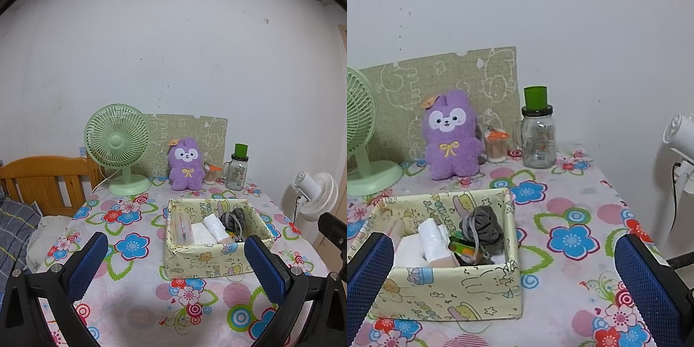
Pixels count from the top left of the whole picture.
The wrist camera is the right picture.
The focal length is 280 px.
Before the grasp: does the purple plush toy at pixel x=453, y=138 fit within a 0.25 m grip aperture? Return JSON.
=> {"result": true}
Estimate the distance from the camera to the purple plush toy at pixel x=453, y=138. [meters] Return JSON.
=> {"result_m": 0.629}
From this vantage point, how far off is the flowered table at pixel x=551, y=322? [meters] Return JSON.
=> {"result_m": 0.277}
